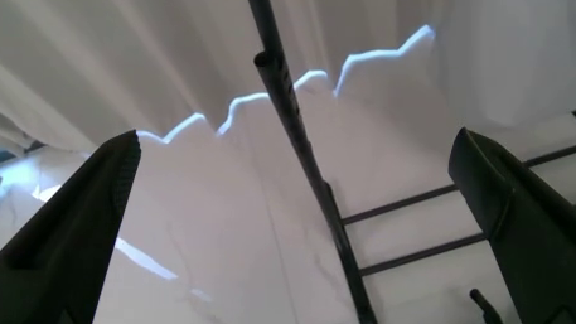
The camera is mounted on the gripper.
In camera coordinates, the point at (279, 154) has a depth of 127.5 centimeters.
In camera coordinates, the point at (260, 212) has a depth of 119.4 centimeters.
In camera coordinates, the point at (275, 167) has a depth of 125.7 centimeters.
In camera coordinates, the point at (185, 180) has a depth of 129.6 centimeters.
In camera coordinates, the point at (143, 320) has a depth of 110.6 centimeters.
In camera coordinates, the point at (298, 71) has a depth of 134.0 centimeters.
